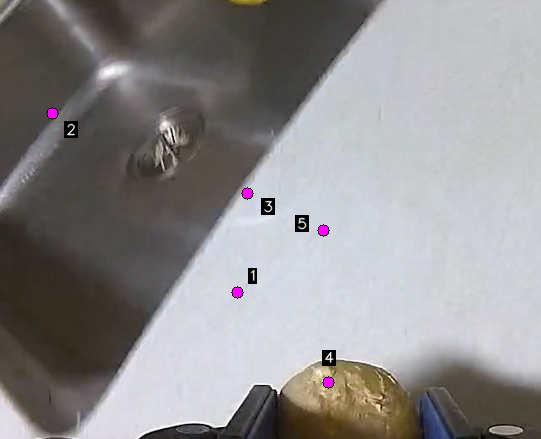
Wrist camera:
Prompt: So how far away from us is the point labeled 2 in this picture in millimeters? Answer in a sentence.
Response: Seen from the camera, the point labeled 2 lies at a depth of 854 mm.

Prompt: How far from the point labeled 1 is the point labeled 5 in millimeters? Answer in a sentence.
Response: The distance of the point labeled 5 from the point labeled 1 is about 44 mm.

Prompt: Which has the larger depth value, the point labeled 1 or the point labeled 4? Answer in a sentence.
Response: Out of the point labeled 1 and the point labeled 4, the one further from the camera is the point labeled 1.

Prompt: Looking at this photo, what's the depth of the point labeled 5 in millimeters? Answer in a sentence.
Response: Looking through the camera, the point labeled 5 is about 257 mm away.

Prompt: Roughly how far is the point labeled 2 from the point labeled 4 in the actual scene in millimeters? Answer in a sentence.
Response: The 3D distance between the point labeled 2 and the point labeled 4 comes to 812 mm.

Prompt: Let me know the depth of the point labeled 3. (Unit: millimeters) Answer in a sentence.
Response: The distance between the lens and the point labeled 3 is 293 mm.

